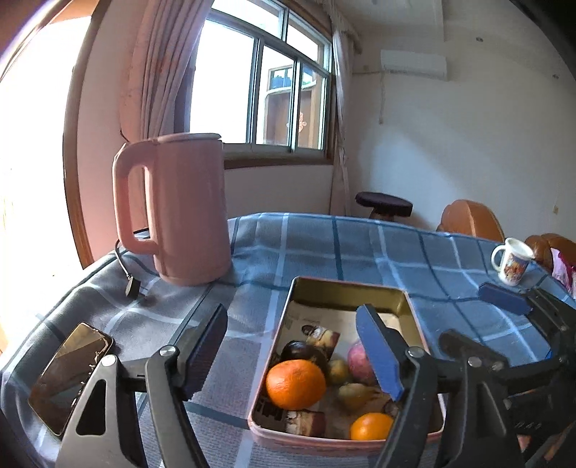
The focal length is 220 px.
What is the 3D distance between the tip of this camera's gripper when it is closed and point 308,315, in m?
0.154

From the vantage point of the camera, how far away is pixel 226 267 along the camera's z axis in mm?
362

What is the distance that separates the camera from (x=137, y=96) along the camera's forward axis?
550 millimetres

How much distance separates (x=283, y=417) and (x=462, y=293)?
38.2 cm

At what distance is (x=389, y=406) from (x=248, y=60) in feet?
5.794

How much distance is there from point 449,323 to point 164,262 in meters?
0.441

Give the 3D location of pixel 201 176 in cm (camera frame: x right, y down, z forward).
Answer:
(-12.5, -10.1, 28.4)

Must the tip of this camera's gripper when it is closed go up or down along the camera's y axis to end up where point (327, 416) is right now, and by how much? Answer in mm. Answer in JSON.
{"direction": "down", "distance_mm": 111}

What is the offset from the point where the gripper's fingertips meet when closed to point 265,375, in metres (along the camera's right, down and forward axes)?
(-0.019, 0.062, 0.018)

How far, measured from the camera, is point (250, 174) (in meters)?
1.377

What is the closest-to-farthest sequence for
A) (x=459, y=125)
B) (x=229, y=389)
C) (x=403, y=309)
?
(x=229, y=389) → (x=403, y=309) → (x=459, y=125)

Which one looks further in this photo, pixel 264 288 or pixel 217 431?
pixel 264 288

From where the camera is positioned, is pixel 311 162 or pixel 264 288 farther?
pixel 311 162

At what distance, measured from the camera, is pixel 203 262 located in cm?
32.2

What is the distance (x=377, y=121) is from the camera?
2.166m

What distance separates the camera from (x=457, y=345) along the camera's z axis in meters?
0.097

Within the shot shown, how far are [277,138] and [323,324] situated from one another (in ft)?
5.713

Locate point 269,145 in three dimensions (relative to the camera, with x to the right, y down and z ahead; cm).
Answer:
(-15.8, -77.6, 154.0)

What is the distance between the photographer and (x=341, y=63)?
1667mm

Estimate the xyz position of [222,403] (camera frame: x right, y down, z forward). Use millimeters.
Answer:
(-60, 137, 154)

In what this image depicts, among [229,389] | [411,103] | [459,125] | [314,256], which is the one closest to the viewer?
[229,389]

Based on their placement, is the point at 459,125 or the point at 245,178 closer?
the point at 245,178

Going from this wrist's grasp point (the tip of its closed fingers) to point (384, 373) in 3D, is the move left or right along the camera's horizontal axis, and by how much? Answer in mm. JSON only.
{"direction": "right", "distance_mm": 38}

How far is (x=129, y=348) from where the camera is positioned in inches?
7.28

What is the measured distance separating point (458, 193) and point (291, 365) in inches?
105.49

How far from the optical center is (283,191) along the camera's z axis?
69.15 inches

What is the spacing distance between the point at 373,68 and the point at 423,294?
284.1 centimetres
